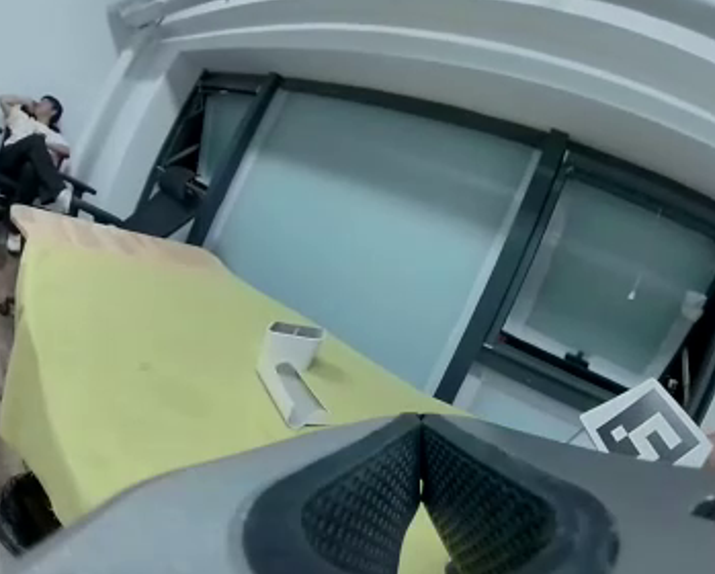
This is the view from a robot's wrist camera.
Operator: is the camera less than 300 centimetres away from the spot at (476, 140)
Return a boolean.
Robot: true
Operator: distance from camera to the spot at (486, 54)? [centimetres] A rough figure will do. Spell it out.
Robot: eighty-six centimetres
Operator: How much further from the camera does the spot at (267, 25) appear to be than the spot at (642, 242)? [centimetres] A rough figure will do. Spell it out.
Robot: fifty centimetres
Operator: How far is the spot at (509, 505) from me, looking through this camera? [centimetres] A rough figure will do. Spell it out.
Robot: six centimetres
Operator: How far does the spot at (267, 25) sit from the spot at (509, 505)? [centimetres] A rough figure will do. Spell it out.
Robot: two hundred sixteen centimetres
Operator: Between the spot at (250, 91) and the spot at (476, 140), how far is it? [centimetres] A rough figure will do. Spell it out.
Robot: one hundred fifty-two centimetres
